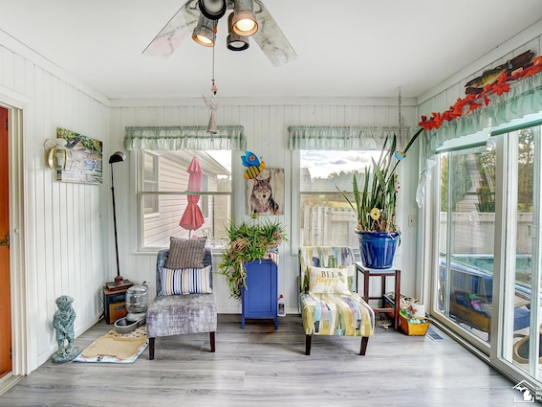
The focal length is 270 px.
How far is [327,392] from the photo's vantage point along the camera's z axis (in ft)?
6.51

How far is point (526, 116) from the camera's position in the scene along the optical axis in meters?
2.00

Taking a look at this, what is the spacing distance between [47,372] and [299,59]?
3348mm

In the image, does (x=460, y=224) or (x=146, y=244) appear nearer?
(x=460, y=224)

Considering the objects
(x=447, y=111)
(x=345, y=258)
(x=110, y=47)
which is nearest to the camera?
(x=110, y=47)

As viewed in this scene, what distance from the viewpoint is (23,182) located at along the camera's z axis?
83.5 inches

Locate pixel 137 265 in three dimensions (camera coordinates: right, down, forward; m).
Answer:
(-1.66, 0.77, 3.30)

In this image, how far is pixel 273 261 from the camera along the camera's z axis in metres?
2.87

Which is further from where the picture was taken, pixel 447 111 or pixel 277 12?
pixel 447 111

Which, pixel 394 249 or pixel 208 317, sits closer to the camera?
pixel 208 317

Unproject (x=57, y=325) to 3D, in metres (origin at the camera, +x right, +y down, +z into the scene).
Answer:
(-1.83, 1.04, 2.27)

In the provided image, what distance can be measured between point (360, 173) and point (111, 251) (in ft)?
10.6

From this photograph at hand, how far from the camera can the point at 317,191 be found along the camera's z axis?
3.34 m

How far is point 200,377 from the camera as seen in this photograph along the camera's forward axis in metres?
2.12

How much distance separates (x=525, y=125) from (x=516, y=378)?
190cm

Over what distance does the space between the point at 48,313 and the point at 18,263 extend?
0.54 m

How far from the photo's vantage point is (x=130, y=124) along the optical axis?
10.7ft

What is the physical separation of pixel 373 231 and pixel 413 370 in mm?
1228

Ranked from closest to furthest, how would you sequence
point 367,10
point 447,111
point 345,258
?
point 367,10 < point 447,111 < point 345,258

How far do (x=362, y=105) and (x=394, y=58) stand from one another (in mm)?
900

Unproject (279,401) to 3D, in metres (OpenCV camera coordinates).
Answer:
(0.06, 1.38, 1.88)

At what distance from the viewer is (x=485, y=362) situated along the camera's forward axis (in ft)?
7.76

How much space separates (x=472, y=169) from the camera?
265 centimetres
